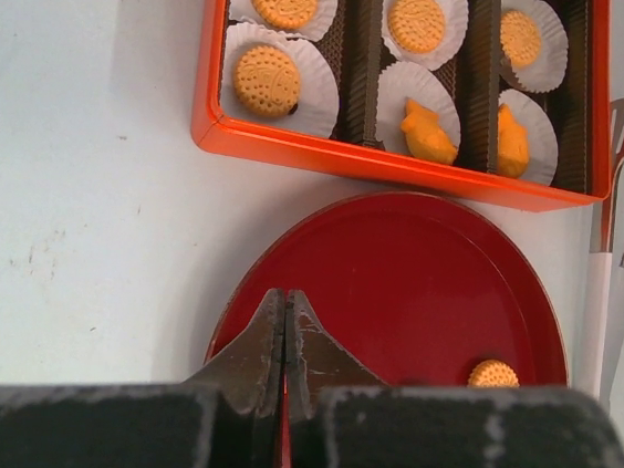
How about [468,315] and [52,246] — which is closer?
[52,246]

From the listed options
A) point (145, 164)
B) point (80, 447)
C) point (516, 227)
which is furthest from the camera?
point (516, 227)

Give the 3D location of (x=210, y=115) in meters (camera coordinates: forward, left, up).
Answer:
(0.265, 0.057, 0.066)

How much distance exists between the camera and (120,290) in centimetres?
28.3

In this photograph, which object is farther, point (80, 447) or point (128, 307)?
point (128, 307)

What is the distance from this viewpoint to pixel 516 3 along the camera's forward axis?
16.58 inches

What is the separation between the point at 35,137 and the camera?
0.272m

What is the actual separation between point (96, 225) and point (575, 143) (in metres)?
0.378

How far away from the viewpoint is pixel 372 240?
352 mm

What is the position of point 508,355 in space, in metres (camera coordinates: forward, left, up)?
(0.395, -0.161, -0.100)

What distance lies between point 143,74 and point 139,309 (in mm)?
149

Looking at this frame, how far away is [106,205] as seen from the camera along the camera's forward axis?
0.284 meters

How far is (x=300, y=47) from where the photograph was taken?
33.2 cm

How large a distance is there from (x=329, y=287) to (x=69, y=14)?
0.240 meters

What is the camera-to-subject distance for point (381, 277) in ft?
1.159

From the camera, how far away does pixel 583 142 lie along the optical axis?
40.1 centimetres

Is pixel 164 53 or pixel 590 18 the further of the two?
pixel 590 18

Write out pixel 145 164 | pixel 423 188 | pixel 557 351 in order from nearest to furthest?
pixel 145 164 → pixel 423 188 → pixel 557 351

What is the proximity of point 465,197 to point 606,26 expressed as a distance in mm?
186

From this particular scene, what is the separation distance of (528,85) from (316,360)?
39.7 centimetres

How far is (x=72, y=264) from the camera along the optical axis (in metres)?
0.273

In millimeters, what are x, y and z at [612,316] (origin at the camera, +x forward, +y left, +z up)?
(458, -284, -79)

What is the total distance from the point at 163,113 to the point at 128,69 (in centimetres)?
3.4
